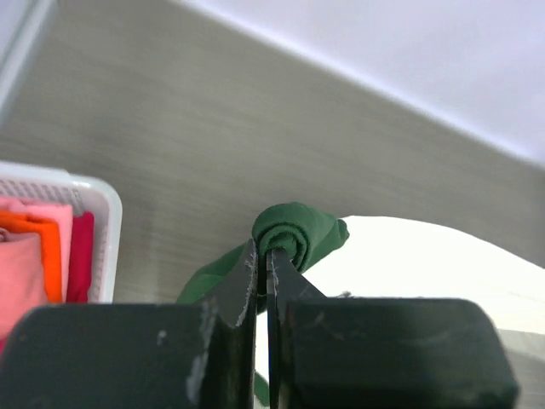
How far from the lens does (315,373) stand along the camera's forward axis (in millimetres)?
31

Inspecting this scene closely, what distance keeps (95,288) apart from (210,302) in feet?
1.232

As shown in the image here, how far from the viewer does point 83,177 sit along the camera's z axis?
14.84 inches

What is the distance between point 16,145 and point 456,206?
78.6 cm

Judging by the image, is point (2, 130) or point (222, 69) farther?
point (222, 69)

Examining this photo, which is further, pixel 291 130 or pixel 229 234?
pixel 291 130

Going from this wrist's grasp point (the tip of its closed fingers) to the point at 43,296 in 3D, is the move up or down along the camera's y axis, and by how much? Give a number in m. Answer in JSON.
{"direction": "down", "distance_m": 0.073}

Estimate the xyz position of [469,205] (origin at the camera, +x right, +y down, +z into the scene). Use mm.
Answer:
(425, -1, 718)

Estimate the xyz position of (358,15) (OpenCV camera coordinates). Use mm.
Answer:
(140, -311, 540)

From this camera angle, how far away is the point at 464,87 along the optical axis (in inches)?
25.26

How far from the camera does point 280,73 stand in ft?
2.016

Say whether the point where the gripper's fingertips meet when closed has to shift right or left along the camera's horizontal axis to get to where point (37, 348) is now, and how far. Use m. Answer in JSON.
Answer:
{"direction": "left", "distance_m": 0.019}

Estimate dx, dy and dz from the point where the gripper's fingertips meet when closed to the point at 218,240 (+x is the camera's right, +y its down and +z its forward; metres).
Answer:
(-0.082, 0.035, 0.371)

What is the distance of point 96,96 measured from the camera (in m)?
0.497

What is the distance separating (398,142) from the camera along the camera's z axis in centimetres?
68.0

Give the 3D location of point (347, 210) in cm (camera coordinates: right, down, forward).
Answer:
(13.4, 0.8, 60.9)

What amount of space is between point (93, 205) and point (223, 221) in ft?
0.621

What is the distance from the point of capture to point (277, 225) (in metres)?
0.141

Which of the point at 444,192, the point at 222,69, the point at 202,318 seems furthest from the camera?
the point at 444,192

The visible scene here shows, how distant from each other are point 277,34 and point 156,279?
47.4 cm

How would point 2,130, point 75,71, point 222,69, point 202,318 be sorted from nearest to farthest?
point 202,318 < point 2,130 < point 75,71 < point 222,69

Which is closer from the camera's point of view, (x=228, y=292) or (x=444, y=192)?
(x=228, y=292)

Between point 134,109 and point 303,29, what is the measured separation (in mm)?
324

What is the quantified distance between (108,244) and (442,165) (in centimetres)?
65.7

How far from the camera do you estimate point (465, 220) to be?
2.318ft

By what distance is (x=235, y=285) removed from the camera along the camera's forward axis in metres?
0.092

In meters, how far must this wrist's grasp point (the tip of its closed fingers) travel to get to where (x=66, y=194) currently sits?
0.341
